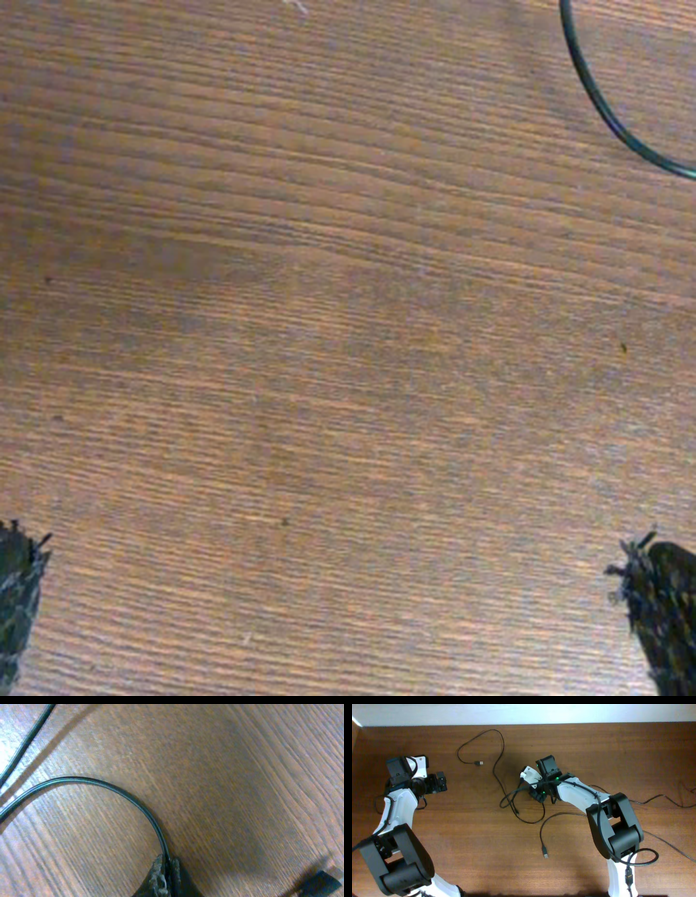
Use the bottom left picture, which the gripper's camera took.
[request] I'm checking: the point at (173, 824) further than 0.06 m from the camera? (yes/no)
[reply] Yes.
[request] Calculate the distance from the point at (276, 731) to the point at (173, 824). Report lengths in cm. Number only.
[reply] 9.1
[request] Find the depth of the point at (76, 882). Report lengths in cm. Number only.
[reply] 9.7
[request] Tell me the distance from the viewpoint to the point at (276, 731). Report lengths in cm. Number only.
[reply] 11.3
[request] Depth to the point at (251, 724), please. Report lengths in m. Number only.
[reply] 0.113
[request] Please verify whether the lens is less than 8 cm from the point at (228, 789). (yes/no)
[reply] No.
